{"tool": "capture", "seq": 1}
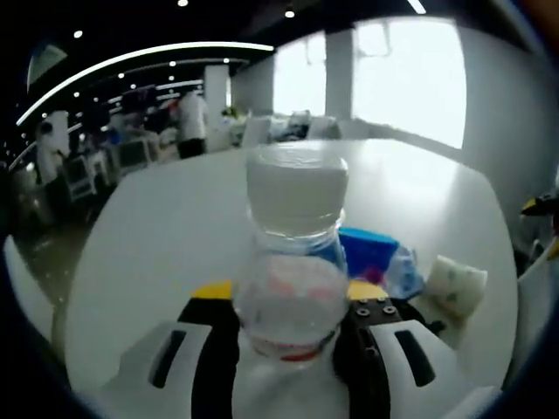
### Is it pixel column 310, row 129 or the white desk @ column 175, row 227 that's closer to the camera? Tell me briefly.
It looks like the white desk @ column 175, row 227 is nearer.

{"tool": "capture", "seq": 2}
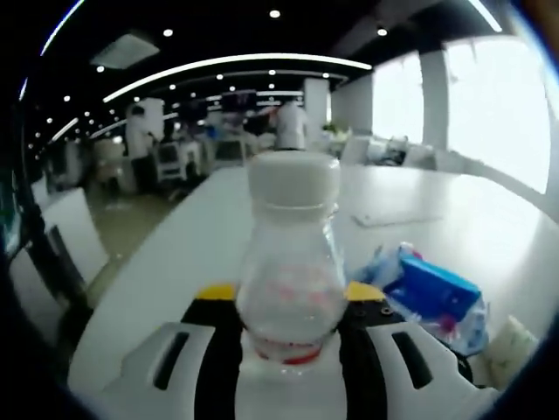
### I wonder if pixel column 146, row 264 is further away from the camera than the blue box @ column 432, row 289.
yes

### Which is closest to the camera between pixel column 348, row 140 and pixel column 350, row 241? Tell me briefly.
Should be pixel column 350, row 241.

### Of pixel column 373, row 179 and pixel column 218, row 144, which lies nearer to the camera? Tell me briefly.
That's pixel column 373, row 179.

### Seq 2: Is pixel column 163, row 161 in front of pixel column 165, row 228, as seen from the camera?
no

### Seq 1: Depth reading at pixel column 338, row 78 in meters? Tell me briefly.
That's 2.46 m.

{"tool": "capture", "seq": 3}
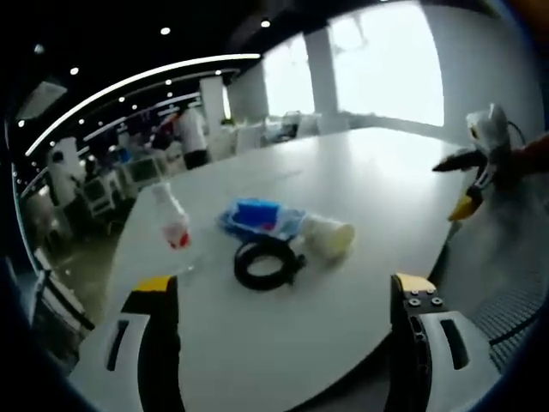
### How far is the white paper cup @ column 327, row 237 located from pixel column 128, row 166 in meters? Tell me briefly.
They're about 2.39 m apart.

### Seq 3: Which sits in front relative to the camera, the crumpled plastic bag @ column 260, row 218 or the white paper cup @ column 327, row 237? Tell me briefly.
The nearer one is the white paper cup.

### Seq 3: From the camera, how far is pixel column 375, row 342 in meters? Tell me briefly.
0.16 m or so.

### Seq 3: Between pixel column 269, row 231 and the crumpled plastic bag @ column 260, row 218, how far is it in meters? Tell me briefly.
My estimate is 0.04 m.

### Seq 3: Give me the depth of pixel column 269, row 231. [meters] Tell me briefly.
About 0.37 m.

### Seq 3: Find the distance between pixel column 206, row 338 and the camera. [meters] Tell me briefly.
I'd estimate 0.19 m.

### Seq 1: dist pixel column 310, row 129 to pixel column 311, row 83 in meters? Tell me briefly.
Looks like 1.64 m.

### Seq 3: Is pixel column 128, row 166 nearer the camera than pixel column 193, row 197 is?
no

